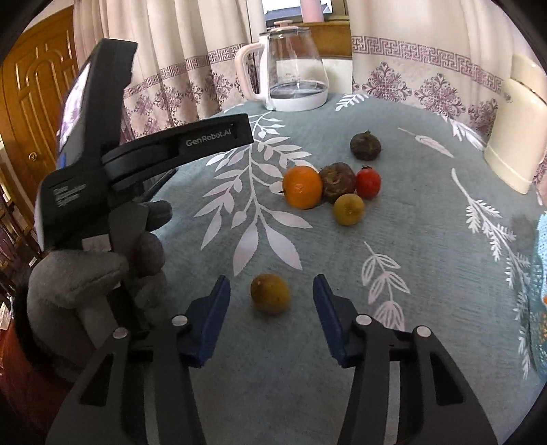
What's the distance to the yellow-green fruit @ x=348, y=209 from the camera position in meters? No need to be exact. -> 0.17 m
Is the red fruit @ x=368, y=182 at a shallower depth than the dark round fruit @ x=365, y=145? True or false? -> True
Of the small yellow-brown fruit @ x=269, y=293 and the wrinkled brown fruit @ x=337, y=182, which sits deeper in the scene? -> The wrinkled brown fruit
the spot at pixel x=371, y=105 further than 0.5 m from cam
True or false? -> False
